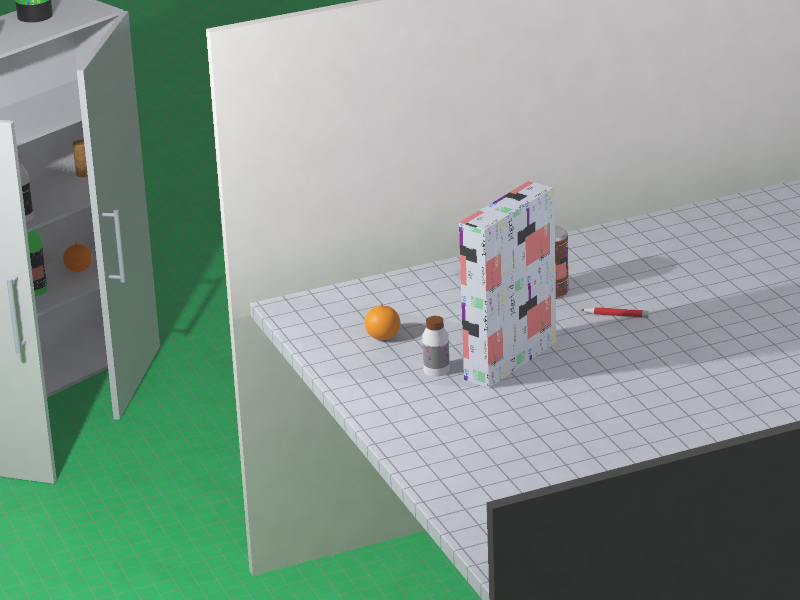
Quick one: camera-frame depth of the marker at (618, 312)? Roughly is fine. About 4.6m
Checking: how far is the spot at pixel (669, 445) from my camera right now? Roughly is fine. About 4.2m
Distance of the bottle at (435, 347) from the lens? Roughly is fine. About 4.4m
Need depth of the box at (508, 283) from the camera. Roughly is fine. About 4.3m
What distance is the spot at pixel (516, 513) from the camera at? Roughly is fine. About 3.7m
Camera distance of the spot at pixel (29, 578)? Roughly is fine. About 5.1m
